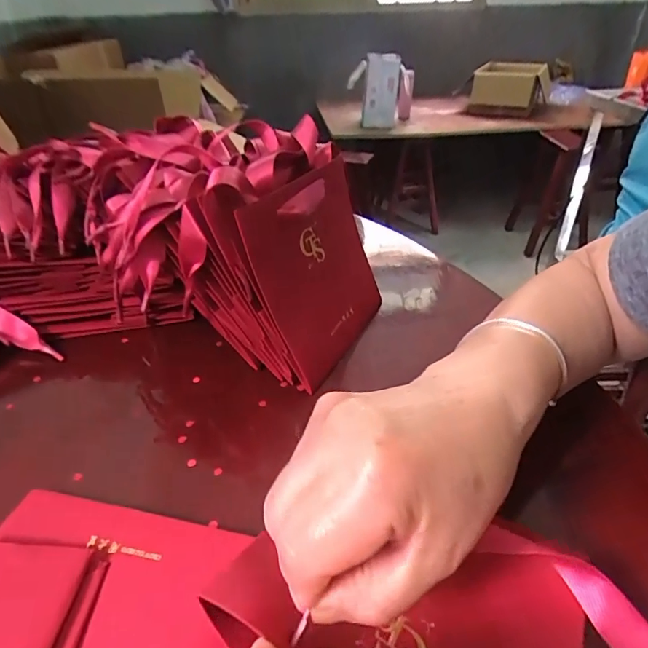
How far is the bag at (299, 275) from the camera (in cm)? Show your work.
Edge pixels: (263, 196), (324, 381)
Real size ≈ 14.9 cm
Size in the image = √((324 - 263)² + (381 - 196)²) = 195 px
Focal length ≈ 470 px
Distance = focal length × real size / size in the image = 470 × 14.9 / 195 = 35.9 cm
